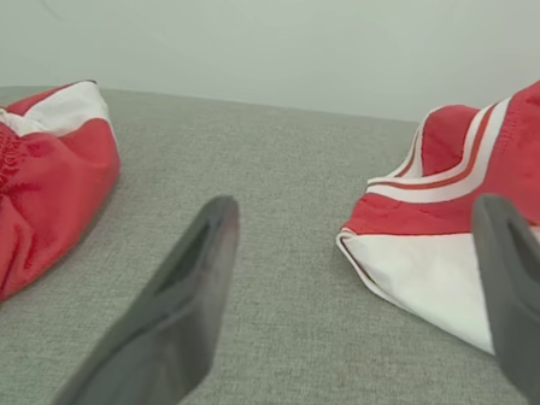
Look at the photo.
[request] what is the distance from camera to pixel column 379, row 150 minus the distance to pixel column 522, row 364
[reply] ~31.1cm
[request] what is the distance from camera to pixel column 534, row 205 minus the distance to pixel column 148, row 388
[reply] ~17.5cm
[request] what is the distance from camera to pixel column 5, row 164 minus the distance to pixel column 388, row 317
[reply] ~5.8cm
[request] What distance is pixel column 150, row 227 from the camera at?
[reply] ~30.7cm
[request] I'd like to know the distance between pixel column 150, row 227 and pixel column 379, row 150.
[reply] ~16.6cm
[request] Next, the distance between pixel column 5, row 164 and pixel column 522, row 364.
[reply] ~28.7cm
